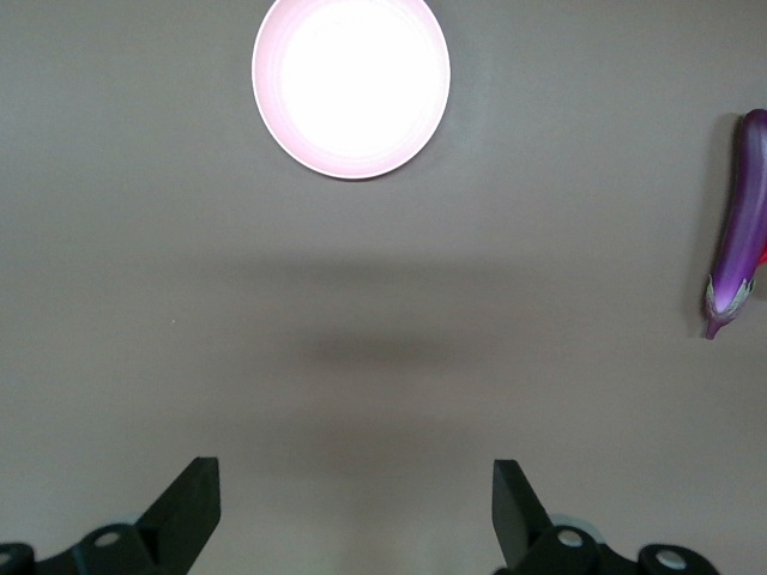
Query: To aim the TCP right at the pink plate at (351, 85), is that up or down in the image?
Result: up
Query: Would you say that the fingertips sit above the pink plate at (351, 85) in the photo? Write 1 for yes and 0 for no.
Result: 0
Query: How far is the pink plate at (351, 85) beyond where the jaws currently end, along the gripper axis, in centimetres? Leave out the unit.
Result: 33.9
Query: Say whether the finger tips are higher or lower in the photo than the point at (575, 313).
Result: lower
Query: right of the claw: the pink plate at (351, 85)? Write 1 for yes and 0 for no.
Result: 0
